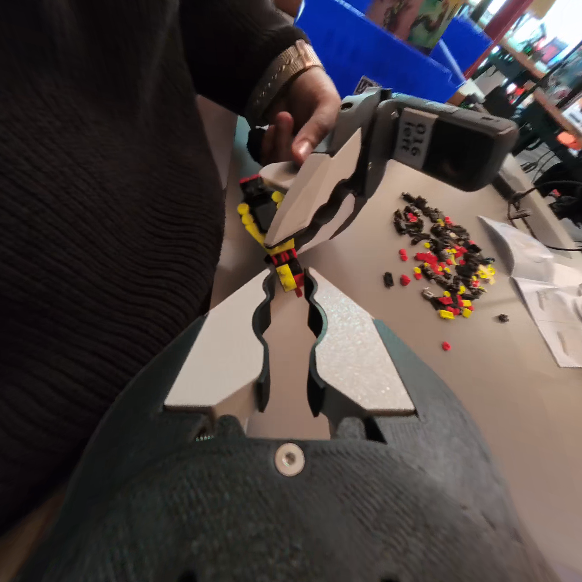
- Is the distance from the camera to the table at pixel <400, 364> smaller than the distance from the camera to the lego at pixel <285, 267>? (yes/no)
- Yes.
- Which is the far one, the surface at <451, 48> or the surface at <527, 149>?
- The surface at <527, 149>.
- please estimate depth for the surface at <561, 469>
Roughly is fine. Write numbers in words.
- Two hundred thirty-eight millimetres.
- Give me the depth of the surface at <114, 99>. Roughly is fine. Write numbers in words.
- One hundred forty-one millimetres.
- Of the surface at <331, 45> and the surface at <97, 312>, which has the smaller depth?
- The surface at <97, 312>.
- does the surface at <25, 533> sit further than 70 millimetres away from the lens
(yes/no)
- Yes.
